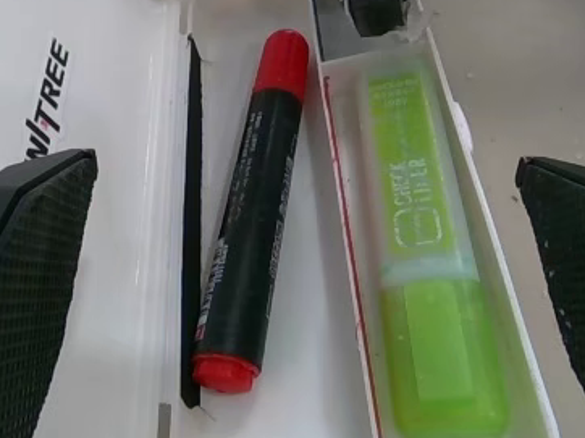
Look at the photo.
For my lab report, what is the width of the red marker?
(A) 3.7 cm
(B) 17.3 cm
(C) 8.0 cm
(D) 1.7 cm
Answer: D
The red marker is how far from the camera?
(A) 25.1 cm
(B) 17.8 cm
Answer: B
